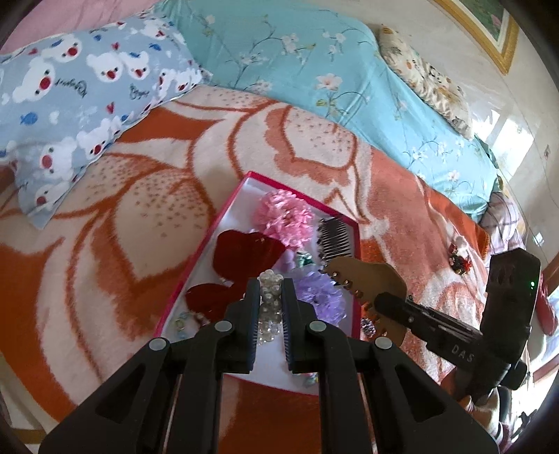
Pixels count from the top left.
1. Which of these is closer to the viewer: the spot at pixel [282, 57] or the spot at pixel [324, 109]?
The spot at pixel [282, 57]
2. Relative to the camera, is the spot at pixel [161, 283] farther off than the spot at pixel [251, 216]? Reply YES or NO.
NO
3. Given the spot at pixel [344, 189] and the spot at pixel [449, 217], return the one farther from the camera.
The spot at pixel [449, 217]
